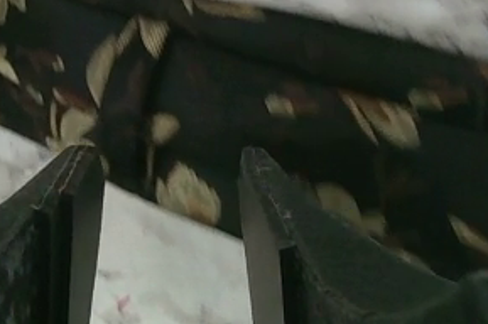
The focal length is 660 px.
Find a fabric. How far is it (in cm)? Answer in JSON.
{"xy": [475, 166], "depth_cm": 15.4}
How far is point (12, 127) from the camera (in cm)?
22.7
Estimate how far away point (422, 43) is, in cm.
16.3
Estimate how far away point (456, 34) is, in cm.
15.8
